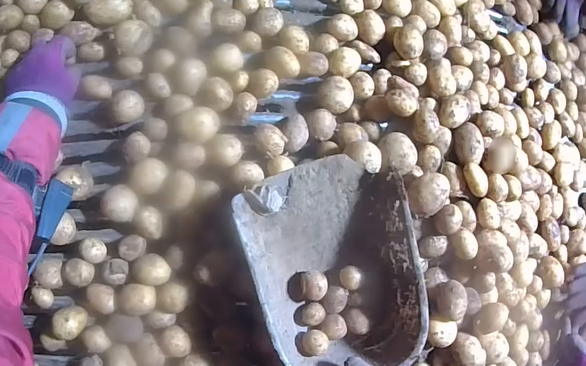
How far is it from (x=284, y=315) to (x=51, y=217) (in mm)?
268

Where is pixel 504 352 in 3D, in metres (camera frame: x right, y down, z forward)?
(0.349, 0.232, 0.524)

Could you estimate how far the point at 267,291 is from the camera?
414 mm

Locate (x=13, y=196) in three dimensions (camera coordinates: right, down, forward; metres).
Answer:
(-0.238, 0.002, 0.284)

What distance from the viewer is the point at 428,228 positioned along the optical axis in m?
0.485

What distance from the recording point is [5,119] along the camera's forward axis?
0.315 meters

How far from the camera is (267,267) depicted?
418 mm

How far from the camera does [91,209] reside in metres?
0.480

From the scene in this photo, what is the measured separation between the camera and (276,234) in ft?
1.387

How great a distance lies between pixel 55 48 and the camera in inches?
16.15

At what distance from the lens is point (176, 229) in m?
0.467

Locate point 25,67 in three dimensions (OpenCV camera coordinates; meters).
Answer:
(-0.295, -0.154, 0.380)

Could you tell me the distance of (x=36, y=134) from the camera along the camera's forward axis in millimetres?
344
